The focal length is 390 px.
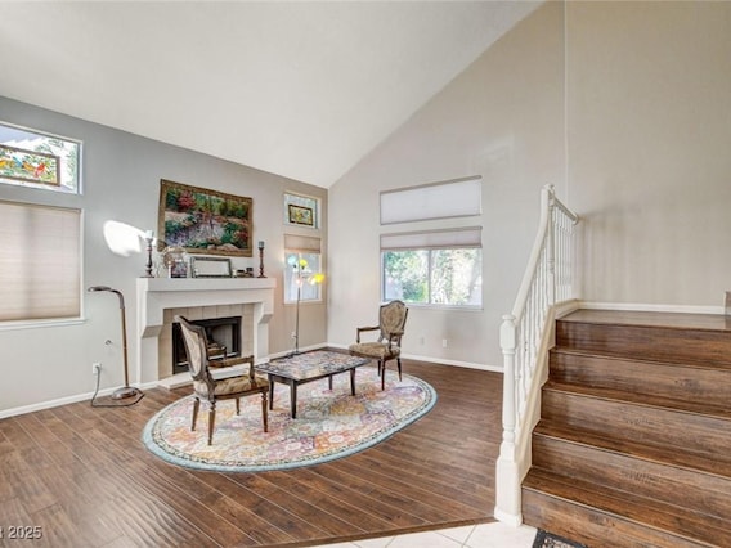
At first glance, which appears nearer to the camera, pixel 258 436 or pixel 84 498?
pixel 84 498

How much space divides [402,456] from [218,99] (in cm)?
443

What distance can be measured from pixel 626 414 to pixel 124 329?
4.94m

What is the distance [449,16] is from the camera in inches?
183

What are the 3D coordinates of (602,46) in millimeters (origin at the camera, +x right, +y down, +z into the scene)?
(2524, -2410, 4024)

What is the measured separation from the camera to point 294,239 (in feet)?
22.2

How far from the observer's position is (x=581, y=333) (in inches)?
115

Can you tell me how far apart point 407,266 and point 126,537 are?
4822 mm

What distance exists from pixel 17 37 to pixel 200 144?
6.57ft

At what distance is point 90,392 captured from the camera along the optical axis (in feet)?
14.7

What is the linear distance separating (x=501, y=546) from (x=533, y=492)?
1.12 feet

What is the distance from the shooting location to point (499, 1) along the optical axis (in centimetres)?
469

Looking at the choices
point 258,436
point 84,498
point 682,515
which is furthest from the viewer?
point 258,436

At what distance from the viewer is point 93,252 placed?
453 centimetres

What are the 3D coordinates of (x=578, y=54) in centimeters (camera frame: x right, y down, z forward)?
(234, -241, 417)

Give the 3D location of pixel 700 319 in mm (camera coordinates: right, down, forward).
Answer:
(2763, 376, 3089)

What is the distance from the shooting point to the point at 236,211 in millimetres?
5877

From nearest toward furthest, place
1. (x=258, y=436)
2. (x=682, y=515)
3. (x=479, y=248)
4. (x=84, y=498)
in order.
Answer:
(x=682, y=515) → (x=84, y=498) → (x=258, y=436) → (x=479, y=248)

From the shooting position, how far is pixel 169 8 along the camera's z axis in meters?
3.64

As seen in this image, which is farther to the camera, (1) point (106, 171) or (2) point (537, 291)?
(1) point (106, 171)

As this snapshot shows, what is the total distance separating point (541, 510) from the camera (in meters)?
2.18

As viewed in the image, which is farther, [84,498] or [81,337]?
[81,337]

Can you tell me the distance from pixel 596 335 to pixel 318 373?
8.14 ft
